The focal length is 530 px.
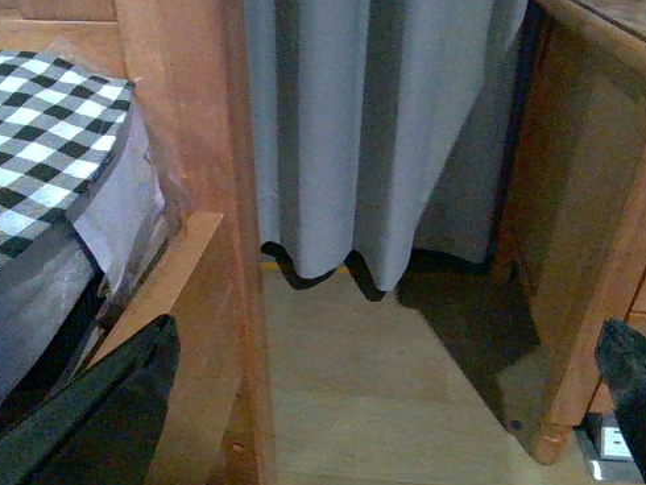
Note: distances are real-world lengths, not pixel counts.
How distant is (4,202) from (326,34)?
1.727ft

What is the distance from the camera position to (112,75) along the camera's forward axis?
0.322 m

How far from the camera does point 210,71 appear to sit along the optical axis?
1.028 feet

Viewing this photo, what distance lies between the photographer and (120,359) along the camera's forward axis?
8.6 cm

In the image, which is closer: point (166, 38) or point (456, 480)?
point (166, 38)

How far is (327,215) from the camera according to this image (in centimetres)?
82.6

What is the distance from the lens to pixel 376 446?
676 millimetres

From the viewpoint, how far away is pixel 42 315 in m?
0.229

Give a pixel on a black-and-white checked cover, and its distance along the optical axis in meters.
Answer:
(9,156), 0.248 meters

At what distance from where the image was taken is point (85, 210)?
0.826 ft

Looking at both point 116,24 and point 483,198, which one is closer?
point 116,24

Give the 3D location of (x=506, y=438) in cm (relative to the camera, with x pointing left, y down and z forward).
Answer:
(-24.0, 25.5, 68.3)

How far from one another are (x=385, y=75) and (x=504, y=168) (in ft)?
0.857

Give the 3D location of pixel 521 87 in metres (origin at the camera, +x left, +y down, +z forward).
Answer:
(-0.295, -0.231, 0.765)

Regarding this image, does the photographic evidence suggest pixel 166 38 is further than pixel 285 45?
No

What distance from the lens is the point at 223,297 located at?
0.388 meters

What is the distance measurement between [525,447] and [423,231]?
1.351ft

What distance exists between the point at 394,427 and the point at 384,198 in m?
0.339

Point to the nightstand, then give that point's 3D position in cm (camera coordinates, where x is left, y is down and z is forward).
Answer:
(589, 207), at (-26.3, -3.4, 50.8)
